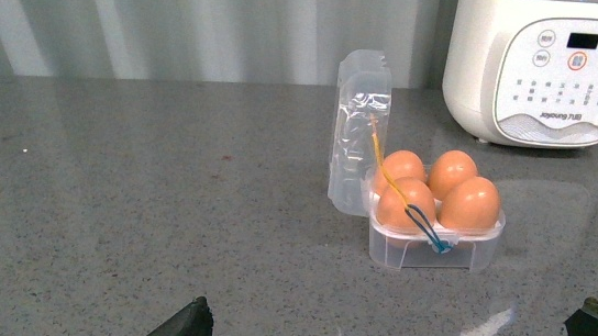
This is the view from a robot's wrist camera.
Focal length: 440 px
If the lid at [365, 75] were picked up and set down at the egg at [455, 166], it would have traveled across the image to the right.
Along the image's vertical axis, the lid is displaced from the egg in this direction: up.
